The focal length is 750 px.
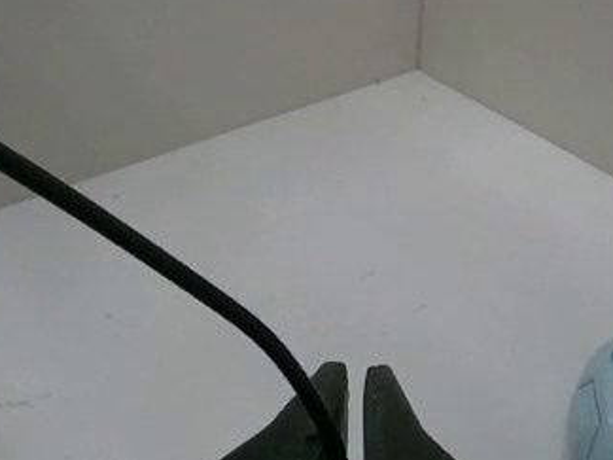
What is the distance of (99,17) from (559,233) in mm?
487

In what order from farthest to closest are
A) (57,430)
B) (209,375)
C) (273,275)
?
(273,275) > (209,375) > (57,430)

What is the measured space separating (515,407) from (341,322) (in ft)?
0.535

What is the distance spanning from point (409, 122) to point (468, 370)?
40.4 cm

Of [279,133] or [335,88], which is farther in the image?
[335,88]

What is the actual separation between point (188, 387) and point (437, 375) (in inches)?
7.66

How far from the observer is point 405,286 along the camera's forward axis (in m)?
0.660

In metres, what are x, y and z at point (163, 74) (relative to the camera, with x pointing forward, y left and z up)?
(0.805, 0.146, 0.160)

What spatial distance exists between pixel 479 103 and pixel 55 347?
58.5 centimetres

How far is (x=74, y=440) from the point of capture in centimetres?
54.3

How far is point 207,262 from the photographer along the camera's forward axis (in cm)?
69.9

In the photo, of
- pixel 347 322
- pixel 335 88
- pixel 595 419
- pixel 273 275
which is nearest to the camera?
pixel 595 419

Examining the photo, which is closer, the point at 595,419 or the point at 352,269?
the point at 595,419

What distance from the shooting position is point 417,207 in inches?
29.83

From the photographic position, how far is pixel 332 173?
81.6 cm

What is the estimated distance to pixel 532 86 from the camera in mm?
847

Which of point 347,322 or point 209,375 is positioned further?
point 347,322

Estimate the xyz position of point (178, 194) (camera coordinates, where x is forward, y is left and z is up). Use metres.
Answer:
(0.793, 0.130, 0.036)

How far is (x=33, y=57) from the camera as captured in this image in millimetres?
721

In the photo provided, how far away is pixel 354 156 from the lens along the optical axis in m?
0.842

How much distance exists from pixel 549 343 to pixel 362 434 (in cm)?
53.4

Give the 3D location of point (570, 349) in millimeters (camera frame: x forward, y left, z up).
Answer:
(588, -217, -98)

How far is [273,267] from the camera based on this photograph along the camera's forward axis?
0.690m
